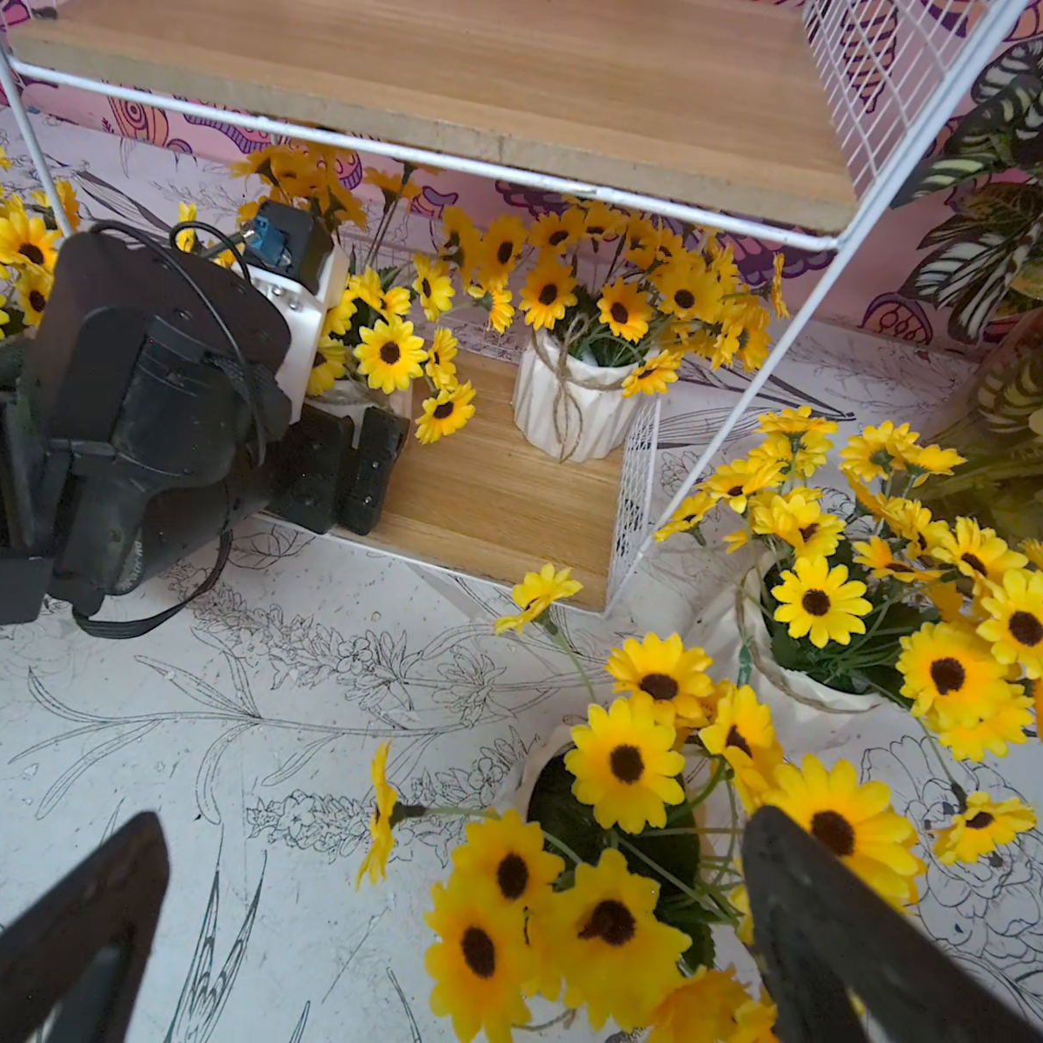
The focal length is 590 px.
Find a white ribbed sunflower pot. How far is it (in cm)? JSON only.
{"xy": [576, 418], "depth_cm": 41.1}
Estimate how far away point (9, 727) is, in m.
0.314
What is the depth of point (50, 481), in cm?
19.5
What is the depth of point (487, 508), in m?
0.411
